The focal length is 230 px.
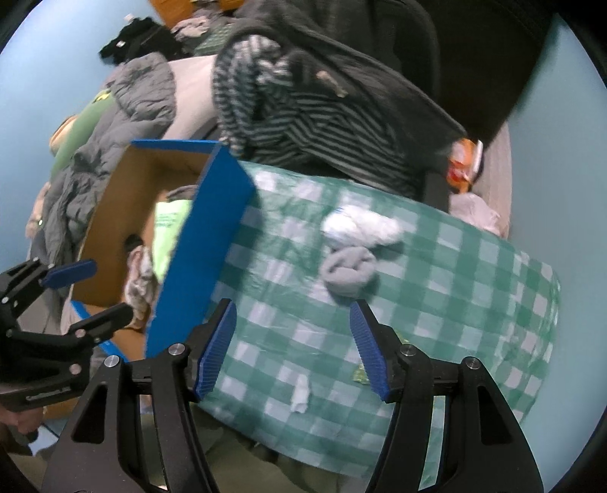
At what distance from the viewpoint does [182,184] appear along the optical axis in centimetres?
38.0

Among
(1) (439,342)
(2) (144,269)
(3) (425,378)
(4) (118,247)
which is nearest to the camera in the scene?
(3) (425,378)

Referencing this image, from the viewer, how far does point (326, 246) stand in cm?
29.7

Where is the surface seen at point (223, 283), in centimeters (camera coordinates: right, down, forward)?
(-9.9, 5.4, 31.7)

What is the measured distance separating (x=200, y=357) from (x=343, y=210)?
0.739 feet

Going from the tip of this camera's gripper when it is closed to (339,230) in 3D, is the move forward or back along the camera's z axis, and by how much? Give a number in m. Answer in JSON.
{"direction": "forward", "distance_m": 0.129}

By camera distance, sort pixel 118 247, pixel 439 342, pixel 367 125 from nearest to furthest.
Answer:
1. pixel 439 342
2. pixel 118 247
3. pixel 367 125

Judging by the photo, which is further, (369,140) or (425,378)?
(369,140)

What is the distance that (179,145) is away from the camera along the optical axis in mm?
270

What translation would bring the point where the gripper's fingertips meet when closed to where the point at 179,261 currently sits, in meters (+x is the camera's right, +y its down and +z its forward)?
(-0.123, -0.019, 0.098)

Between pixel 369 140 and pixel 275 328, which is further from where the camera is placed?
pixel 369 140

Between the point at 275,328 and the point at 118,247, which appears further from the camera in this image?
the point at 118,247

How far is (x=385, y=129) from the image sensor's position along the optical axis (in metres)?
0.39

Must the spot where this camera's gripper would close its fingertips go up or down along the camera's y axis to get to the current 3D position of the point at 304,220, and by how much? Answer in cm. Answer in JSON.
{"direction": "up", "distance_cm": 7.0}

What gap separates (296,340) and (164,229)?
23.0 cm

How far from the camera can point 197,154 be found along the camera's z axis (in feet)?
0.92

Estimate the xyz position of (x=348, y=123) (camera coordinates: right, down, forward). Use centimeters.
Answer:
(11.3, -25.5, 43.3)

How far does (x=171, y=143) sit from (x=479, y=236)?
1.467 feet

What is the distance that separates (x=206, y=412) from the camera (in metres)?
0.28

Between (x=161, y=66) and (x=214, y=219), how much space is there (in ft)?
4.49

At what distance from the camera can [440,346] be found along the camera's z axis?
0.23 m

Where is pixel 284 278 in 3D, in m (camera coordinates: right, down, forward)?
(-0.012, 0.043, 0.299)

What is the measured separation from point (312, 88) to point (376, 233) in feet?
0.98

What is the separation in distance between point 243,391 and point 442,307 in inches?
11.20

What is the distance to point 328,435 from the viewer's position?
0.23 metres

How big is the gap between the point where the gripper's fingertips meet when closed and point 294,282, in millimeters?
166

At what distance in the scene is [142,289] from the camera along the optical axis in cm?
29.7
